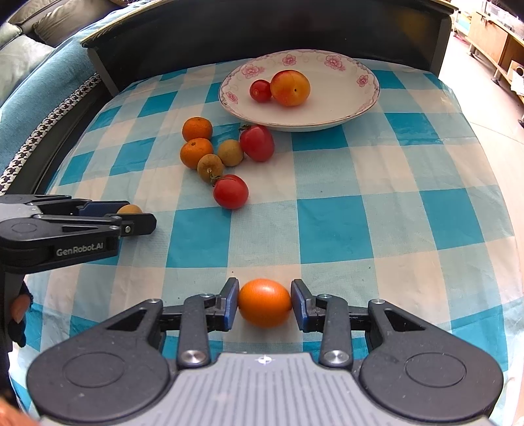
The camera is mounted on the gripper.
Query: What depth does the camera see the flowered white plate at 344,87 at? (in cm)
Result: 25.0 centimetres
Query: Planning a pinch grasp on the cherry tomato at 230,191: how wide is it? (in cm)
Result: 3.0 centimetres
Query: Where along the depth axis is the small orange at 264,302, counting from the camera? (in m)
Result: 0.124 metres
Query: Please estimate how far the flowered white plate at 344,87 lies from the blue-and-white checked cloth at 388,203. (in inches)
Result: 6.4 inches
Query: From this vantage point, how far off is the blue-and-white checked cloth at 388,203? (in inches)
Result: 7.3 inches
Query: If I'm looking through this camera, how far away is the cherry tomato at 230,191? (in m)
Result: 0.193 metres
